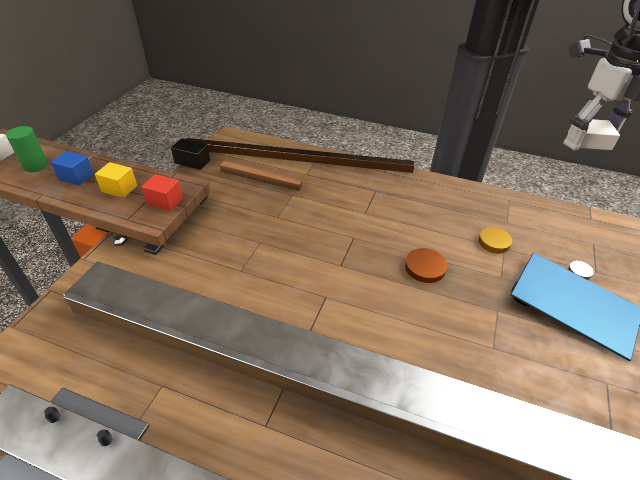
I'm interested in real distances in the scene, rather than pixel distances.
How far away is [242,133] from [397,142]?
64.26 inches

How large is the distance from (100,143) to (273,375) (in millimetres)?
2441

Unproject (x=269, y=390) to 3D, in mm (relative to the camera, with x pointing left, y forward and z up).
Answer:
(82, 731, -244)

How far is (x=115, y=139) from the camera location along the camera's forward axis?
2705mm

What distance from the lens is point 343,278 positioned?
909mm

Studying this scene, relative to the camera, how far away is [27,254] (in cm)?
200.7

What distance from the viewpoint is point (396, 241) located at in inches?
38.98

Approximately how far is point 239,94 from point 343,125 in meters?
0.809

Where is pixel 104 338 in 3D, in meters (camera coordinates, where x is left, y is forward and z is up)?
(0.380, 0.795, -0.174)

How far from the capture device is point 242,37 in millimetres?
2854

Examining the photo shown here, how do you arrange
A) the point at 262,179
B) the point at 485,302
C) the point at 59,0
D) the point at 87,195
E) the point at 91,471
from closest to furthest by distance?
the point at 91,471 → the point at 485,302 → the point at 87,195 → the point at 262,179 → the point at 59,0

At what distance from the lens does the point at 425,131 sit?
282.8 cm

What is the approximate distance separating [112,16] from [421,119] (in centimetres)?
205.4

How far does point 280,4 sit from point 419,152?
118.8 centimetres

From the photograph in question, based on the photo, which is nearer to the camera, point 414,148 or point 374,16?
point 374,16

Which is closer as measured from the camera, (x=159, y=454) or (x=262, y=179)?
(x=159, y=454)

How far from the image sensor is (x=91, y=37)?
2.741 metres

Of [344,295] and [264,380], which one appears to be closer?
[264,380]

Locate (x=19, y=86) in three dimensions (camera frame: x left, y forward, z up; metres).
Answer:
(1.595, 2.390, 0.815)

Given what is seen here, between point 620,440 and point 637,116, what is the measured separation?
2.309m

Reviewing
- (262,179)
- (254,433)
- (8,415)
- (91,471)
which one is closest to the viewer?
(91,471)

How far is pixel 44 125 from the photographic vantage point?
259.3 cm

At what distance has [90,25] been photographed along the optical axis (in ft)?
8.896
